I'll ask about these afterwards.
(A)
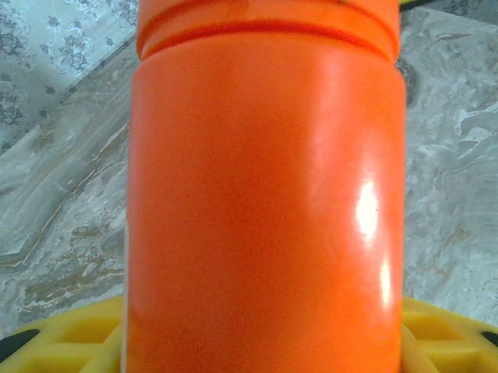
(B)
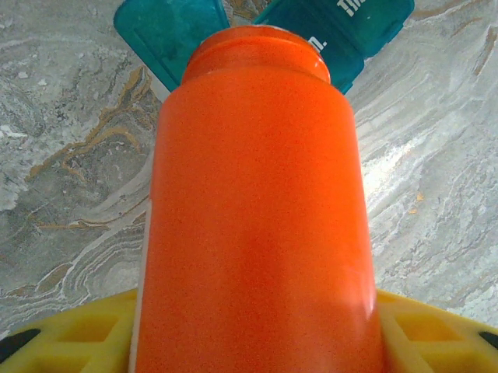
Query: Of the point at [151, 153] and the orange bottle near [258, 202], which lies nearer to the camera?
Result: The orange bottle near [258, 202].
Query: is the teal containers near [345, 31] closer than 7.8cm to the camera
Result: No.
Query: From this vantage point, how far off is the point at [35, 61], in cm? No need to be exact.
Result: 11cm.
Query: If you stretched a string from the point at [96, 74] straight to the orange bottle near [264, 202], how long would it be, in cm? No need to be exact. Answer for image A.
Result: 49cm.
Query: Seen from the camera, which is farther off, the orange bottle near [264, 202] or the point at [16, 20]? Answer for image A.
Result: The point at [16, 20].
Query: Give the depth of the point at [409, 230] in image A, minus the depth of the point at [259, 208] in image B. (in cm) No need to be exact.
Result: 25cm.
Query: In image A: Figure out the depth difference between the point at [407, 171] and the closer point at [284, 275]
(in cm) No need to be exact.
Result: 29cm.
